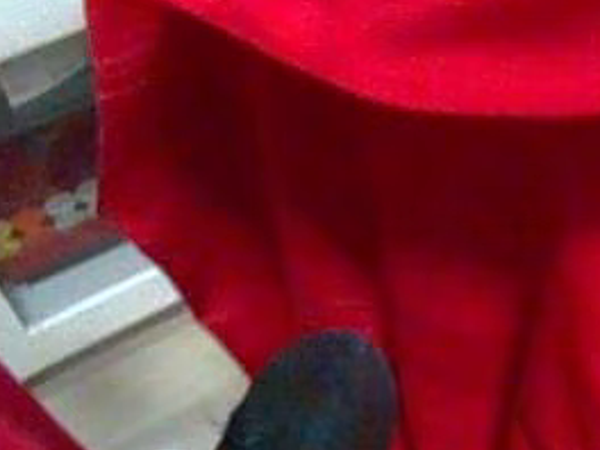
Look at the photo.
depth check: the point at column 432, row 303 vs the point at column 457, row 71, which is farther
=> The point at column 432, row 303.
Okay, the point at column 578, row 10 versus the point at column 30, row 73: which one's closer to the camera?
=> The point at column 578, row 10.
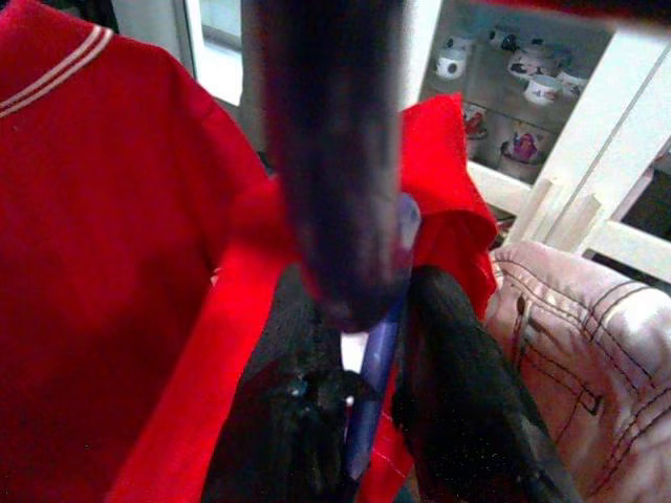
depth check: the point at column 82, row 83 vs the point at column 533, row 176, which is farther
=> The point at column 533, row 176.
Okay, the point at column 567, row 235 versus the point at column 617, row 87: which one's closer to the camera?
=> The point at column 617, row 87.
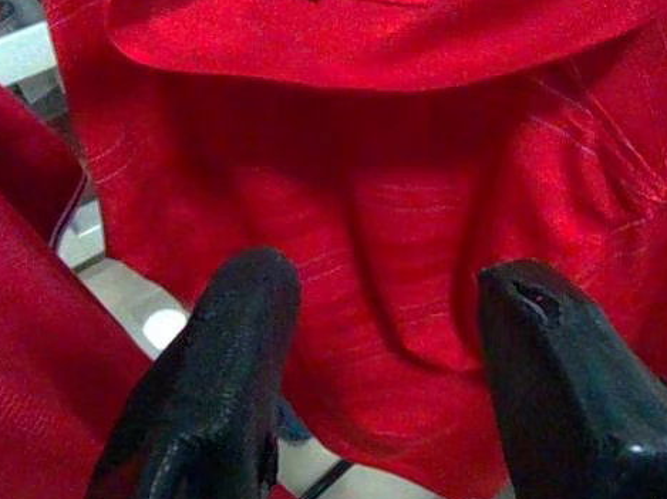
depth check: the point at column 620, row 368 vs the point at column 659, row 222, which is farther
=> The point at column 659, row 222.
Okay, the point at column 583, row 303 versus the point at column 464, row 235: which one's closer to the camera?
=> The point at column 583, row 303.
